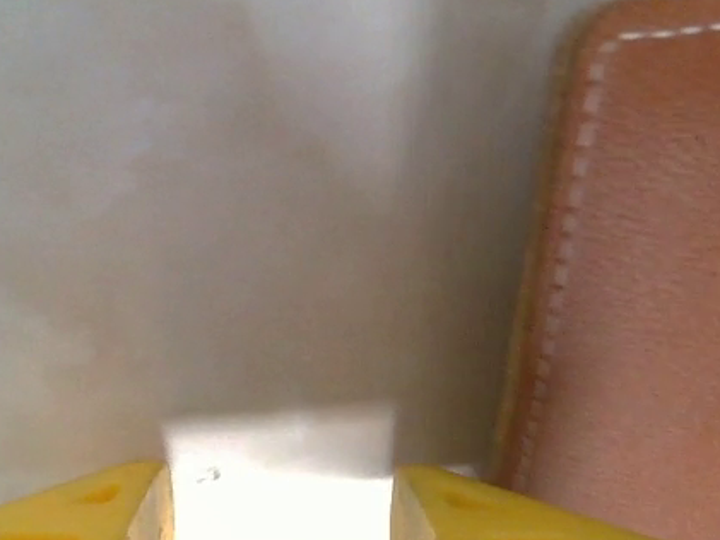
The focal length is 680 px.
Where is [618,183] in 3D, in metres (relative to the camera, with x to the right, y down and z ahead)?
(0.030, -0.010, 0.082)

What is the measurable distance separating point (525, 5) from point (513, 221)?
0.084 ft

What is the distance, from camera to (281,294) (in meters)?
0.084

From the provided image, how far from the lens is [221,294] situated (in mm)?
83

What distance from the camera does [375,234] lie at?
0.272 ft

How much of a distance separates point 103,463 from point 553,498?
0.212 feet

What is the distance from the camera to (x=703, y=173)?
3.31 inches

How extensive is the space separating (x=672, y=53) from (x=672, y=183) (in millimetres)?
15

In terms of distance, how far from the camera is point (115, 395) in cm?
8.7

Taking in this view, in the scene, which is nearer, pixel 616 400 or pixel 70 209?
pixel 70 209

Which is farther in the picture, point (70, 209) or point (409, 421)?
point (409, 421)

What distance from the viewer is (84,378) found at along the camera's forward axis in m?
0.084

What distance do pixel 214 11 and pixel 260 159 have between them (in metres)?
0.017

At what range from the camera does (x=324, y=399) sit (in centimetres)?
9.3

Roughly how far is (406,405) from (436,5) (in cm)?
5.3

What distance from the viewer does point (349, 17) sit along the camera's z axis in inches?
2.77

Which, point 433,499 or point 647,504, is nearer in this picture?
point 433,499

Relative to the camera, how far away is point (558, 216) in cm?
8.3

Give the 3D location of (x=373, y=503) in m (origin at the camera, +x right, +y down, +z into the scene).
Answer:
(0.002, 0.036, 0.105)

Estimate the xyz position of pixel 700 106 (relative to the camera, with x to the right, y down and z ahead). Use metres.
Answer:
(0.038, -0.018, 0.080)

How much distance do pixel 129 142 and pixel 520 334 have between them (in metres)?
0.055
